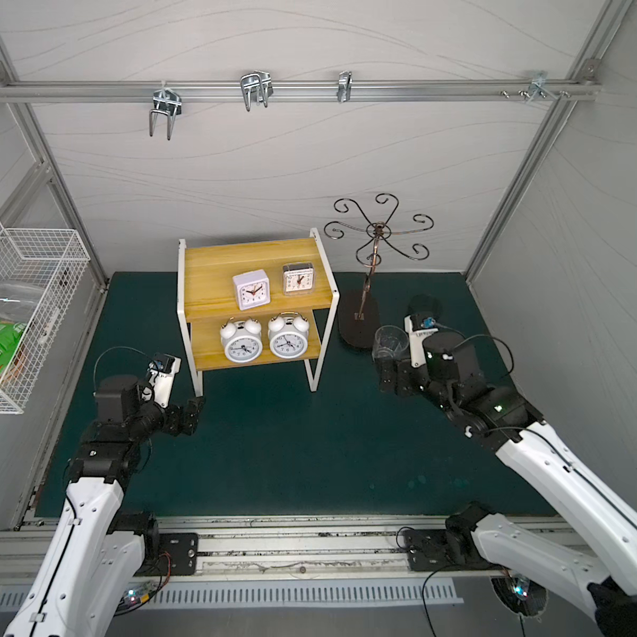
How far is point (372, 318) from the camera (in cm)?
110.5
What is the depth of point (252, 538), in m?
0.772
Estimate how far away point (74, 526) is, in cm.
47.5
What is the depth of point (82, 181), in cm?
100.1
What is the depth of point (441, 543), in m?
0.756
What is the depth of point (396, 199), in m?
0.943
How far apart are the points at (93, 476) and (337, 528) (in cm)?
50.1
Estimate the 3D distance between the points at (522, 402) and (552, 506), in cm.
12.6
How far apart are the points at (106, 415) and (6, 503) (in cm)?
43.8
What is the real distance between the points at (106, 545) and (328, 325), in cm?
52.9
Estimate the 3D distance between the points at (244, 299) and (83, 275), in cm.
35.4
